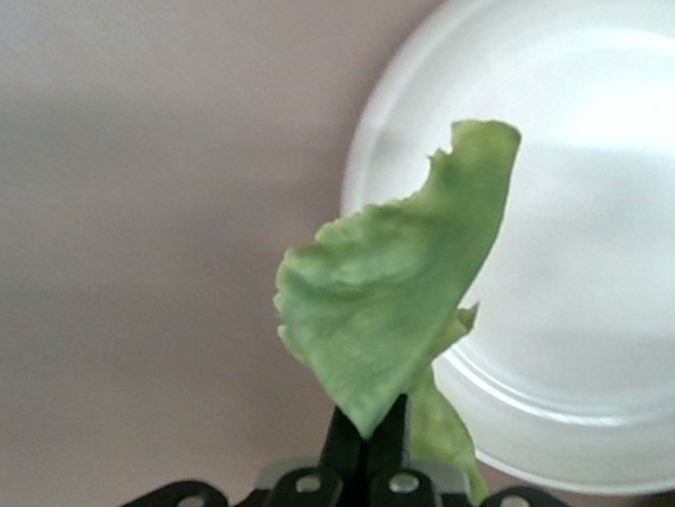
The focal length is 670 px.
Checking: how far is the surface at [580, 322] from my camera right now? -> Maybe 24.7 centimetres.
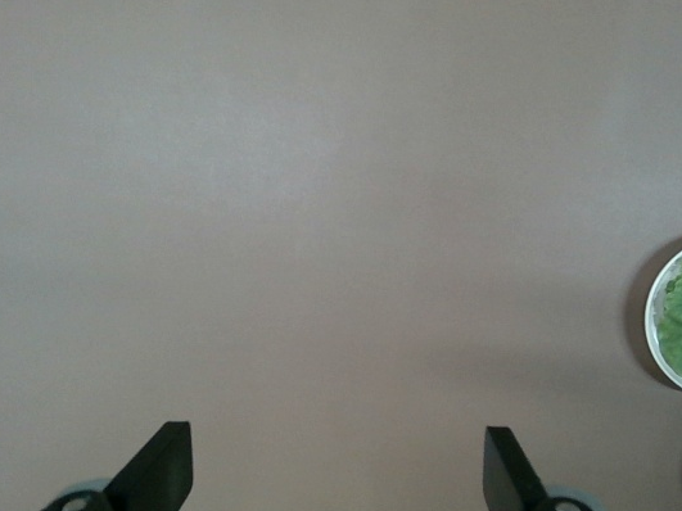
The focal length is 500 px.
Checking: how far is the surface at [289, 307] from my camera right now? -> Maybe 62.7 centimetres.
